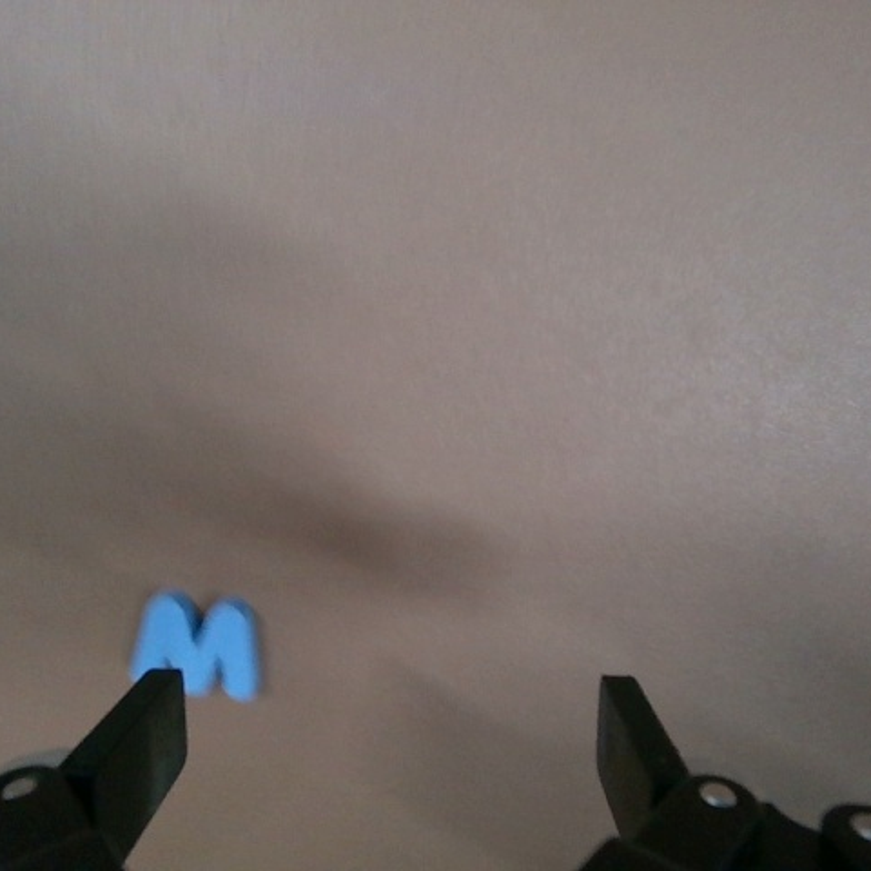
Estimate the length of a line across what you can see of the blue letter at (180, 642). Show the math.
Physical size ≈ 3.8 cm
Edge pixels: (138, 638), (258, 652)
Size in the image = √((258 - 138)² + (652 - 638)²) = 121 px
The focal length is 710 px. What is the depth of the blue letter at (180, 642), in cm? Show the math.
Distance from the camera = focal length × physical size / size in the image = 710 × 3.8 / 121 = 22.3 cm
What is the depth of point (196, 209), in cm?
20.2
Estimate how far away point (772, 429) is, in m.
0.22
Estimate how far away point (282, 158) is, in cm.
20.0
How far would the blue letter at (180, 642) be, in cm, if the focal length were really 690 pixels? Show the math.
Distance from the camera = focal length × physical size / size in the image = 690 × 3.8 / 121 = 21.7 cm
